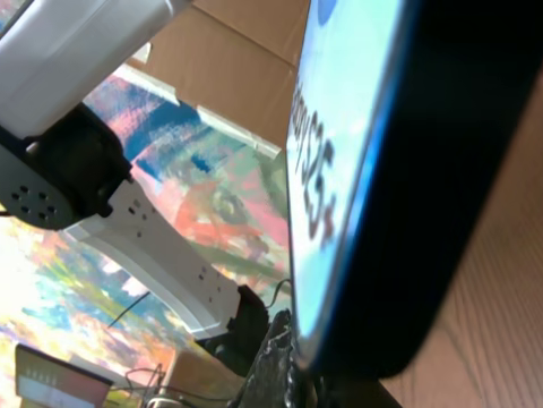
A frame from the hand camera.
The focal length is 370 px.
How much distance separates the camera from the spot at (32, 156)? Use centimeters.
The estimated depth of the spot at (32, 156) from the camera is 27.7 centimeters.
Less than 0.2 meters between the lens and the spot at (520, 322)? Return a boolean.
false
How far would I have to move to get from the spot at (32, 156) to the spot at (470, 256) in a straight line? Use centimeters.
Straight-line distance, the spot at (32, 156) to the spot at (470, 256): 37.6 centimeters.
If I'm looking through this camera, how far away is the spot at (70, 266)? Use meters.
The distance from the camera to the spot at (70, 266) is 1.261 meters.
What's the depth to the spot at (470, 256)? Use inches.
Along the camera's viewing axis, the spot at (470, 256) is 13.2 inches out.
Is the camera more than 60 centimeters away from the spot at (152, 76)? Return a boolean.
true
